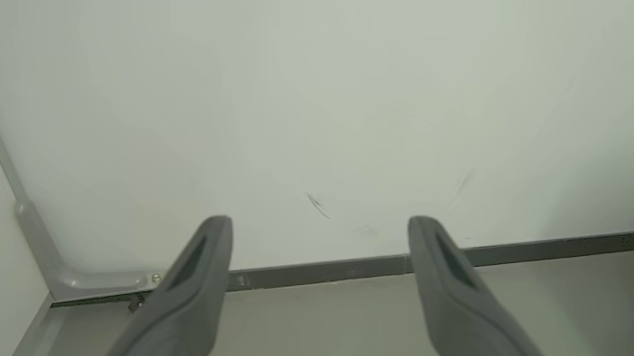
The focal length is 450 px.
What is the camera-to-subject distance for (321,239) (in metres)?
0.86

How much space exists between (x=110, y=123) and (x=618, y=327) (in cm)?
94.5

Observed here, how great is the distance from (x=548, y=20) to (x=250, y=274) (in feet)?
2.29

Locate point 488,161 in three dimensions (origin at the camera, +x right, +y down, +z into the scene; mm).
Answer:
(314, -30, 795)

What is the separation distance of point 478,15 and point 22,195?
0.82m

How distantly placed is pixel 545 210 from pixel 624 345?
0.897 ft

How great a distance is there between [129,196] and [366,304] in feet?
1.59

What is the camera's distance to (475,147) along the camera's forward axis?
782mm

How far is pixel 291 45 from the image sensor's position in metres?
0.70

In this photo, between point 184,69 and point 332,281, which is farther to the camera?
point 332,281

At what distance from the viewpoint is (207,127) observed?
0.75m

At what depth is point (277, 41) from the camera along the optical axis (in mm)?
693

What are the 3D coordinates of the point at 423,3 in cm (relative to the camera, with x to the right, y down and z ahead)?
(16.0, -26.3, 66.7)

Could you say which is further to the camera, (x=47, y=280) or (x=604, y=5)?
(x=47, y=280)

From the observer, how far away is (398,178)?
807mm

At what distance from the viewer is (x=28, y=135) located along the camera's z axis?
749 mm

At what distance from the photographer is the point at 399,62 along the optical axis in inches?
27.91

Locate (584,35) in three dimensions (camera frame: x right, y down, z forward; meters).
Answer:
(0.428, -0.228, 0.692)

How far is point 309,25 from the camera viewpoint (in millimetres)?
682

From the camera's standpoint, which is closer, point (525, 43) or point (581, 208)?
point (525, 43)

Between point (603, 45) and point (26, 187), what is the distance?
101.4cm
